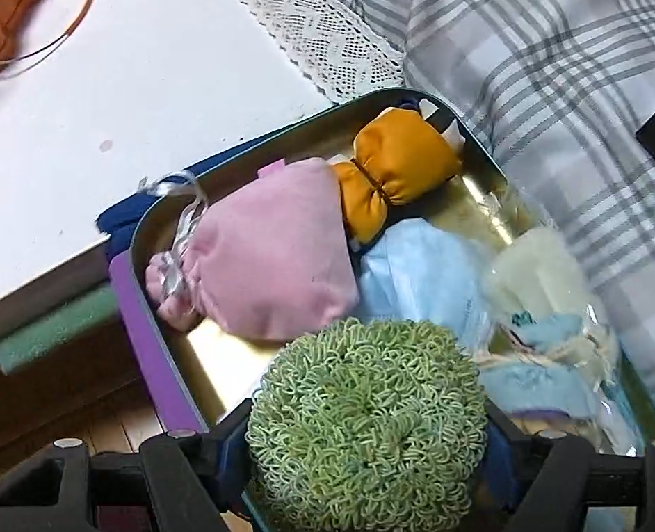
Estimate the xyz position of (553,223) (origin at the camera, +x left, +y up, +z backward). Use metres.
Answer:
(-0.122, 0.024, -0.262)

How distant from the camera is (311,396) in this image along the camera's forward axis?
120 mm

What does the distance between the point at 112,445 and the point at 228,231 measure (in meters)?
0.43

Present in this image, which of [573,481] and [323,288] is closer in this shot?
[573,481]

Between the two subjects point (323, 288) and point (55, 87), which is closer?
point (323, 288)

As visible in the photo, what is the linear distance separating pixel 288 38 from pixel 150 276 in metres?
0.21

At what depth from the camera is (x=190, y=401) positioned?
0.759ft

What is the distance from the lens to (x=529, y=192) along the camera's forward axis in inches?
10.62

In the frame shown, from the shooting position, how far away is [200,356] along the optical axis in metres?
0.27

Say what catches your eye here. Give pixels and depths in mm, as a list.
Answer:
- mustard bow cushion (400, 166): 255 mm
- metal tin (156, 225): 270 mm
- pink pouch (268, 260): 230 mm
- green loopy scrubber ball (365, 434): 113 mm
- white table (17, 149): 347 mm
- light blue mask (421, 274): 240 mm

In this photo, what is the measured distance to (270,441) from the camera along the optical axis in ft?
0.39

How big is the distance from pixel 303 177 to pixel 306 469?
16.0 centimetres

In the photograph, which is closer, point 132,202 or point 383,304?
point 383,304

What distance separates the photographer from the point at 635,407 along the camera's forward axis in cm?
23.3

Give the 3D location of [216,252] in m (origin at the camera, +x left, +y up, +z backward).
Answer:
(0.051, 0.007, -0.237)

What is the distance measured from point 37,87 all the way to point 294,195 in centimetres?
28.7

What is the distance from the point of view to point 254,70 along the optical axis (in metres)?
0.36

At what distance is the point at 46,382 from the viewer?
1.562 feet
